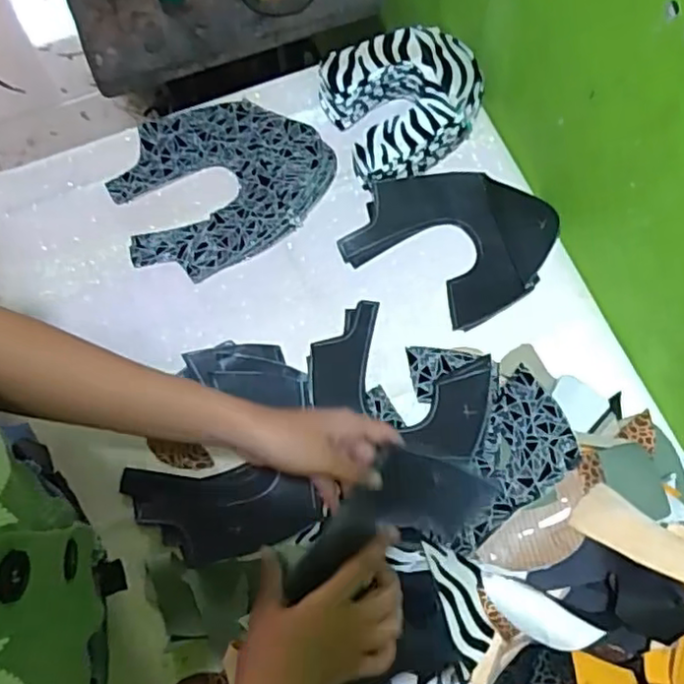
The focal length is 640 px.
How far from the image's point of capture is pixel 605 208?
0.629m

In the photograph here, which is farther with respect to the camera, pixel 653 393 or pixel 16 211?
pixel 16 211

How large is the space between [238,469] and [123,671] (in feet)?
0.664

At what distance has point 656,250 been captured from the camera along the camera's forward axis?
0.570 metres

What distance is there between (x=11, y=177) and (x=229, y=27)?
32.5 centimetres

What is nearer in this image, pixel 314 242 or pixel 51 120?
pixel 314 242

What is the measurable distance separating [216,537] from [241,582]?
1.87 inches

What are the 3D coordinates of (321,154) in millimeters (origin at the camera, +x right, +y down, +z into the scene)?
(-23, -212, 726)

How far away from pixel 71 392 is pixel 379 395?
1.032 feet

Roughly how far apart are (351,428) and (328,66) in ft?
1.488

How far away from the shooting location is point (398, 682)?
57.7 centimetres

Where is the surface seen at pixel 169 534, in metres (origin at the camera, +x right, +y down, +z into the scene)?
(-0.164, 0.184, 0.613)

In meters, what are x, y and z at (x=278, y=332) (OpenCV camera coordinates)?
(-0.068, -0.010, 0.685)

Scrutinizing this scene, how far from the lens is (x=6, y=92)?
5.362ft

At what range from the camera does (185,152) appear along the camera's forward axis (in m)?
0.729

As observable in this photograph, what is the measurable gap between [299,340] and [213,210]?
18.3 centimetres

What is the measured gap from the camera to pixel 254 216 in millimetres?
704

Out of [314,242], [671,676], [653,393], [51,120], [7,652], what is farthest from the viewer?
[51,120]

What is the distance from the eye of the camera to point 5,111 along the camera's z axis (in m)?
1.621

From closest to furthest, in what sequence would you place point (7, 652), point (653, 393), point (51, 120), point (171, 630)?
1. point (7, 652)
2. point (171, 630)
3. point (653, 393)
4. point (51, 120)

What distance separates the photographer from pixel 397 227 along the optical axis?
71.9cm

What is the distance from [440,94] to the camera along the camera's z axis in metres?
0.714

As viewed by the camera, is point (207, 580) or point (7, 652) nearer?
point (7, 652)
